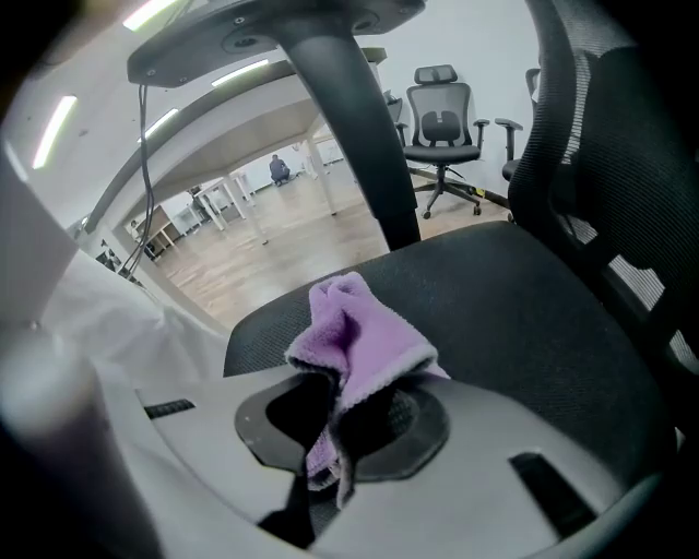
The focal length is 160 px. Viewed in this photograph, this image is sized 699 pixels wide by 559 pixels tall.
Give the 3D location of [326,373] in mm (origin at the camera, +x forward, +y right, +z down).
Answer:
(80, -13, 51)

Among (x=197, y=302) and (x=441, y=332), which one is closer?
(x=441, y=332)

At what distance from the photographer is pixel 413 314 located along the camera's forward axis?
0.125 m

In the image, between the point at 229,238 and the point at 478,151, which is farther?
the point at 229,238

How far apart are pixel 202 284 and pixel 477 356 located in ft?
6.134

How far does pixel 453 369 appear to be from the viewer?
93mm

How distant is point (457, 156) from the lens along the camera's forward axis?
76.4 centimetres

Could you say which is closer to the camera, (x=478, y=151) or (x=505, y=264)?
(x=505, y=264)

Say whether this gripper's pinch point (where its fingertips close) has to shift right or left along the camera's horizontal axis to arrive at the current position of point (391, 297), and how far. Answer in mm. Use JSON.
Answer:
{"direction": "right", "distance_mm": 41}

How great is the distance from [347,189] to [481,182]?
1.447m

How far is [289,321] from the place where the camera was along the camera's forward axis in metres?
0.143

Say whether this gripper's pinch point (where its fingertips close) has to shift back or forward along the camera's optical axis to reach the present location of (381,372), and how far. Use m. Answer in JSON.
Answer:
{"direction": "back", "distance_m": 0.034}

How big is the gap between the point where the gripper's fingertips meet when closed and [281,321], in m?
0.071

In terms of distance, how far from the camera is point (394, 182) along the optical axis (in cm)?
15.4

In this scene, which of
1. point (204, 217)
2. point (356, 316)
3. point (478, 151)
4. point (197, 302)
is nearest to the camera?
point (356, 316)

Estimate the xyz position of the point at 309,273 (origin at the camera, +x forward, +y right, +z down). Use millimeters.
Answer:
(978, -248, -21)

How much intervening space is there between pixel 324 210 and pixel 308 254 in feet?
2.353

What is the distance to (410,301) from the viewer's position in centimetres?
13.2

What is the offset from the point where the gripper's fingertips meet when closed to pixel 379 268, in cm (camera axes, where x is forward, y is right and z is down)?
(5.3, 3.5, -6.2)

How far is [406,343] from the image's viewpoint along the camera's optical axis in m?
0.079

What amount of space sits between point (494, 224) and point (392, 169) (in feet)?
0.539

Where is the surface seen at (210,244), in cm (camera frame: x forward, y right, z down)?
(200.5, -209.0, -49.2)

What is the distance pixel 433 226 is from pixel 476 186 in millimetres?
756

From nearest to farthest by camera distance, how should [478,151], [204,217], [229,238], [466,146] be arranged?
[478,151] < [466,146] < [229,238] < [204,217]

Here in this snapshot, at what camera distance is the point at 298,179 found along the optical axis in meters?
3.284

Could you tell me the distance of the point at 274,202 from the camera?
2403mm

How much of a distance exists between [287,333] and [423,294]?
12.2 cm
